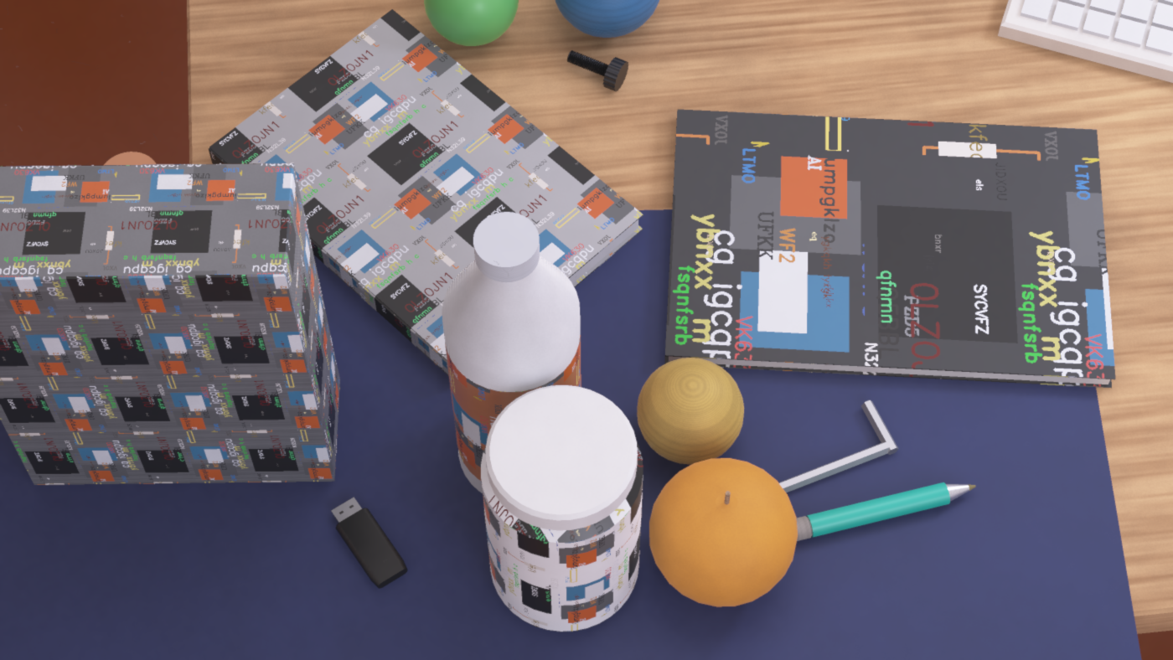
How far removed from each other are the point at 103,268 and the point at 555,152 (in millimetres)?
342

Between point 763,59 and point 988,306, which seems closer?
point 988,306

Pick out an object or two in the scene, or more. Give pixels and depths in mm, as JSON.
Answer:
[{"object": "hex key", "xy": [851, 459], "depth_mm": 1126}, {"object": "bottle", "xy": [506, 331], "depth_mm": 982}]

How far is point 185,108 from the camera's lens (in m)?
2.150

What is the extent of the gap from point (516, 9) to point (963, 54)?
271mm

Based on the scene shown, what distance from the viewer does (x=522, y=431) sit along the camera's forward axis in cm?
99.1

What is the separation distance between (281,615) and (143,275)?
0.743 ft

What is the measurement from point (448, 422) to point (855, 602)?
0.785 ft

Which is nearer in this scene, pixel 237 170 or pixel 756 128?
pixel 237 170

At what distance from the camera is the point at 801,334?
1160 mm

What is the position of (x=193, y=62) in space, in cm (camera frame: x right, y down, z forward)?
(-23.7, -16.2, 127.0)

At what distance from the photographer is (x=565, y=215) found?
119.4 centimetres

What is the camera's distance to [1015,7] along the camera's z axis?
1.272 m

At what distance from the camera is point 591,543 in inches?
39.01

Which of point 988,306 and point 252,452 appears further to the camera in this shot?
point 988,306

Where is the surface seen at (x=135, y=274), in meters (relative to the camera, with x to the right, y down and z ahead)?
(-0.203, -0.025, 0.947)

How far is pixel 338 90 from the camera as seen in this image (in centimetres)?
123.9

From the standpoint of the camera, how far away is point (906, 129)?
1.230m
